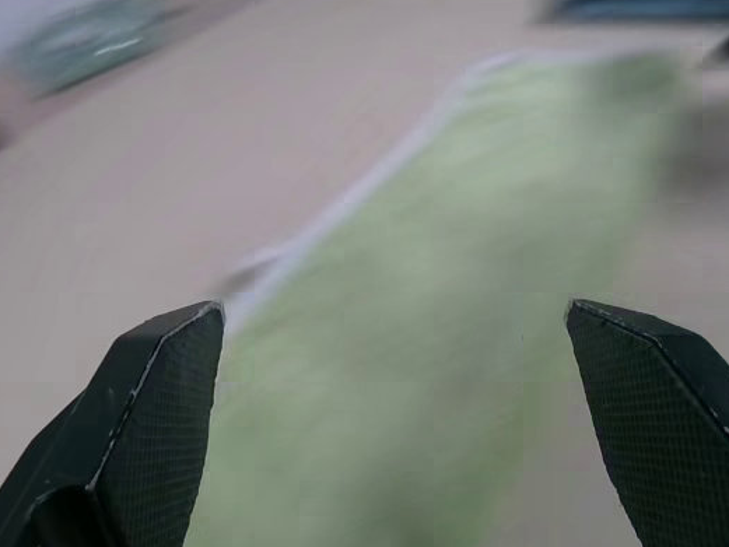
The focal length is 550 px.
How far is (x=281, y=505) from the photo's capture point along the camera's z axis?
0.152 meters

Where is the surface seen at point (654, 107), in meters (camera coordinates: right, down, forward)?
(0.148, -0.085, 0.284)

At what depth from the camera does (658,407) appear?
74 millimetres

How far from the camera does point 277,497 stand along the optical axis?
155 mm

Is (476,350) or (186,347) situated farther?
(476,350)

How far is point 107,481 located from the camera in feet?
0.187

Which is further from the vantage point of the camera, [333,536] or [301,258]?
[301,258]

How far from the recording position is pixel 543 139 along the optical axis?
0.278 m

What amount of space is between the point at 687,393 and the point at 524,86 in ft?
0.947

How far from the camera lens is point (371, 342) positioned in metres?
0.195

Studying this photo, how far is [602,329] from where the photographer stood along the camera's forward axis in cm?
9.1

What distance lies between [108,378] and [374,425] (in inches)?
4.55

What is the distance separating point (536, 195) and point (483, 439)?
0.412 feet

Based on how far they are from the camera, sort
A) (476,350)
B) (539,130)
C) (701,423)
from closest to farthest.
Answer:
(701,423) → (476,350) → (539,130)

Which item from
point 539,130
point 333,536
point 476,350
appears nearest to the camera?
point 333,536

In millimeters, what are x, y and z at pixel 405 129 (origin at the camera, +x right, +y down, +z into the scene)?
(22, -79, 304)

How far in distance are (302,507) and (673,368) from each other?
0.367 feet

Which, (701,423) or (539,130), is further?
(539,130)

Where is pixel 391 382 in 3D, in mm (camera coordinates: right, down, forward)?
(9, 36, 183)

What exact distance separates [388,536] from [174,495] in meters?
0.087

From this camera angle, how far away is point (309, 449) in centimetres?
16.6

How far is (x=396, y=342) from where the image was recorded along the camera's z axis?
19.4 cm

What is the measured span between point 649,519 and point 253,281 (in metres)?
0.173
